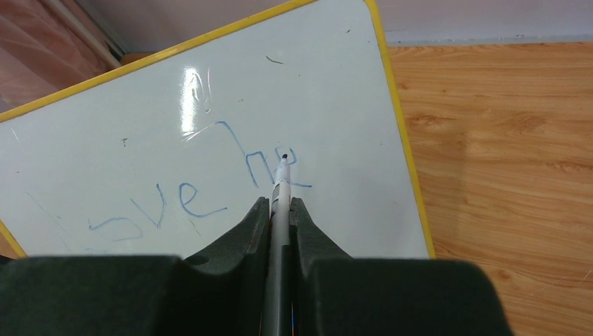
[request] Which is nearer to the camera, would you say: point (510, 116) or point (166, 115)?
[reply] point (166, 115)
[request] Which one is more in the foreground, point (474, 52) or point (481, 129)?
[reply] point (481, 129)
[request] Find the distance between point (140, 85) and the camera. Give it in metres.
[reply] ~0.229 m
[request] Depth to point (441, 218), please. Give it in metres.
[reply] ~0.336 m
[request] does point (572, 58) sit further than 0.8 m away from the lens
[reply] no
